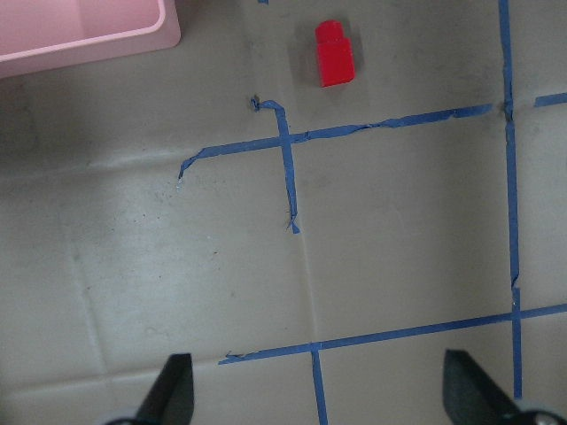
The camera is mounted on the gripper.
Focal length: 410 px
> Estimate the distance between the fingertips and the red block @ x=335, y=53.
31.1 centimeters
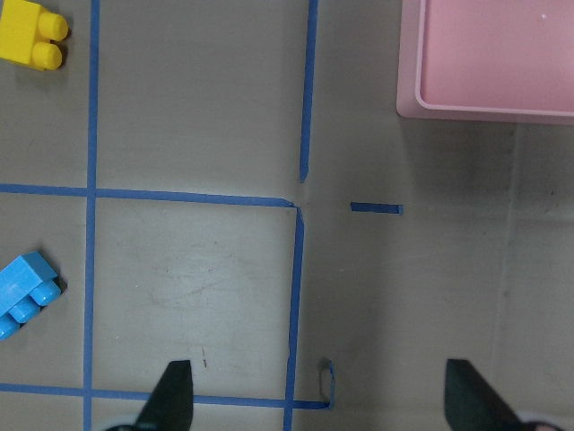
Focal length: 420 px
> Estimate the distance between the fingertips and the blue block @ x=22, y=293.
42.1 centimeters
